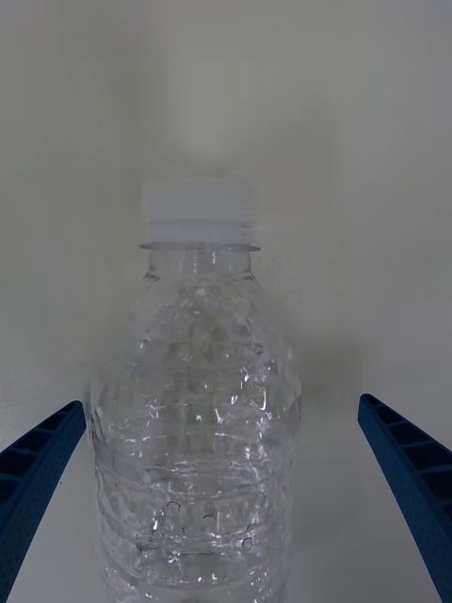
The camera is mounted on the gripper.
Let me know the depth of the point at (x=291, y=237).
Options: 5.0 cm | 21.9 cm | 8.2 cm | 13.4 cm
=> 13.4 cm
